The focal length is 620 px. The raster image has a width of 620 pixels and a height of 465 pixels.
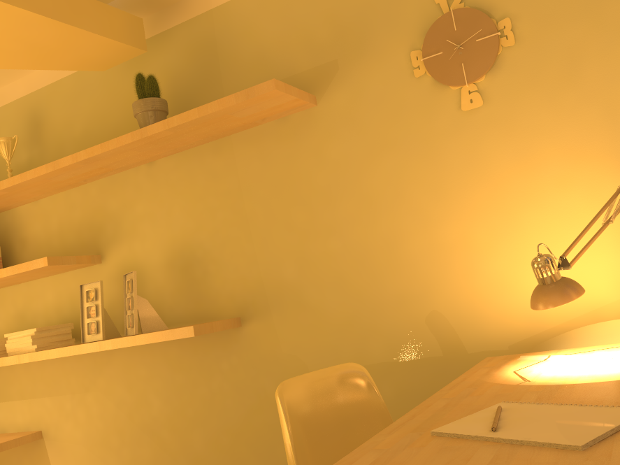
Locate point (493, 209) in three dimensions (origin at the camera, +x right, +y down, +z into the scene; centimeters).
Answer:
(62, -8, 208)

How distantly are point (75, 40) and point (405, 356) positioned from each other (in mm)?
1765

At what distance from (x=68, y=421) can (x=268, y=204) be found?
1.56 m

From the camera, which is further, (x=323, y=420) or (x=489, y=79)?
(x=489, y=79)

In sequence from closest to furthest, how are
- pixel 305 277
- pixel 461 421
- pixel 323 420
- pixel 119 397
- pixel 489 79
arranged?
pixel 461 421 < pixel 323 420 < pixel 489 79 < pixel 305 277 < pixel 119 397

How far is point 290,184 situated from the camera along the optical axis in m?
2.48

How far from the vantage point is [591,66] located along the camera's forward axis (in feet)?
6.35

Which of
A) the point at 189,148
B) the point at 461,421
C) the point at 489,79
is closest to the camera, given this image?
the point at 461,421

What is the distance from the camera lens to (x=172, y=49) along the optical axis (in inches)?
110

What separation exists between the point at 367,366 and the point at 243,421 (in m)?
0.63

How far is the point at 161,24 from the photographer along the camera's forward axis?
2824mm

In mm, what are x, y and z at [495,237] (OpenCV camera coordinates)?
(627, 16, 2079)

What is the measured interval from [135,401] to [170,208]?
91cm

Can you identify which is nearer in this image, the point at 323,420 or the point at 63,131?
the point at 323,420

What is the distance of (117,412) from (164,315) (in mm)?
550

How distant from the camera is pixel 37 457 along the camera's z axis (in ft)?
10.5

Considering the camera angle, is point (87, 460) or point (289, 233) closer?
point (289, 233)

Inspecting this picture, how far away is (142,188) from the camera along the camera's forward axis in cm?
287

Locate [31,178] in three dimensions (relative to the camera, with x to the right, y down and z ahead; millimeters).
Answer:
(-1244, -240, 2790)

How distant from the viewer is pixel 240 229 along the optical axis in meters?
2.59

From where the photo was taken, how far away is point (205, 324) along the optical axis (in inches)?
94.1

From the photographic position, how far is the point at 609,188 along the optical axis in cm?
191

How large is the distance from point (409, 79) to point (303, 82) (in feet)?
1.47
